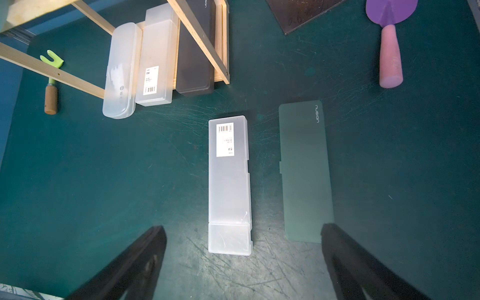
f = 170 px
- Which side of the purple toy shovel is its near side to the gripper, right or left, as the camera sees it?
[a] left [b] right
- a
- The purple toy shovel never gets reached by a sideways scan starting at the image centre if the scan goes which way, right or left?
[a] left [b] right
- a
